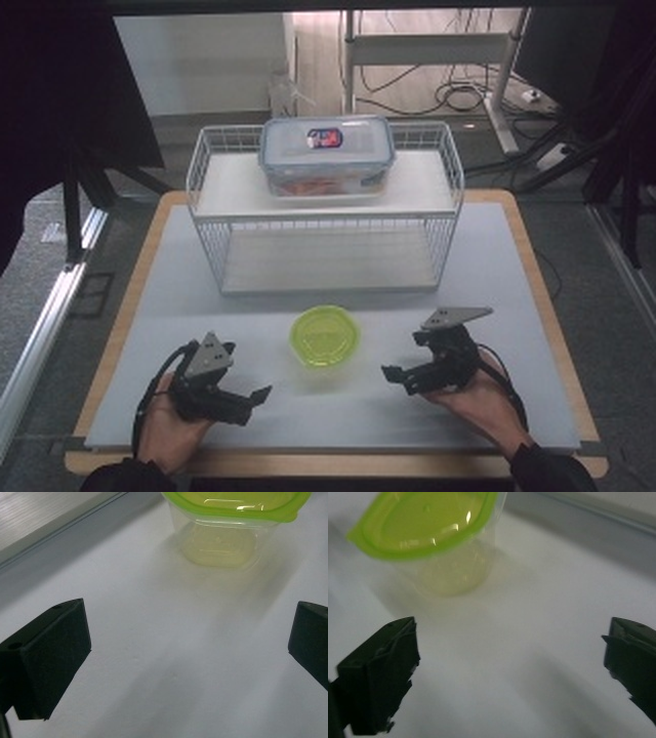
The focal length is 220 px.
1. Tell me the distance from the camera to the tub @ (234,523).
The depth is 5.1 inches.
2. i need the depth for point (295,676)
About 5.4 inches from the camera.
3. Point (142,617) is how far from the camera?
6.5 inches.
4. distance camera point (239,631)
Close to 6.1 inches.
5. Is point (230,583) less than 20 inches from the camera? Return a boolean.
true
